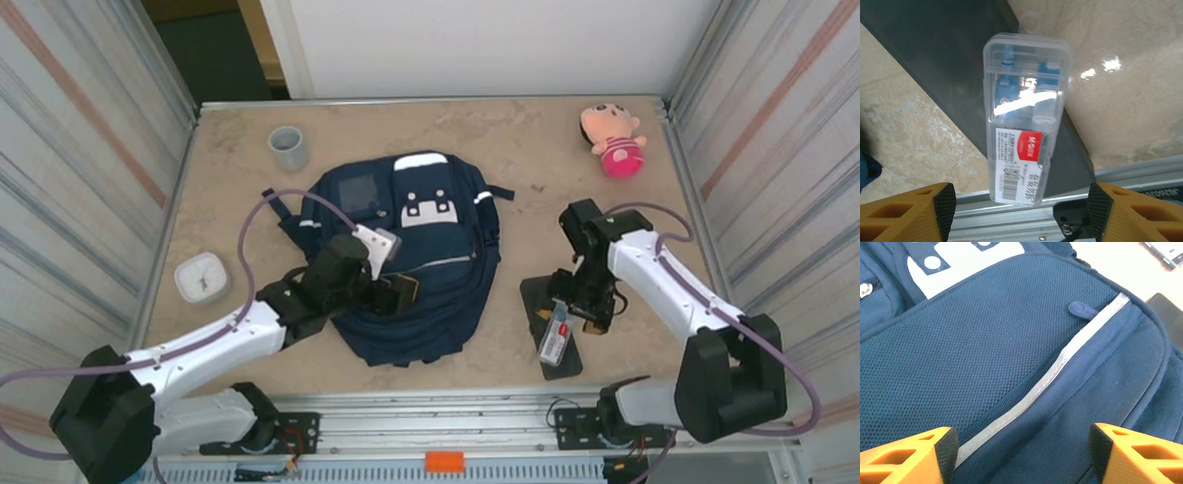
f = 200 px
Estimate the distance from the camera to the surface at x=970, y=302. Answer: 15.6 cm
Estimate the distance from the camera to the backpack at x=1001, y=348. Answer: 14.5 cm
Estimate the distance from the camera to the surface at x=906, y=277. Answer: 17.1 cm
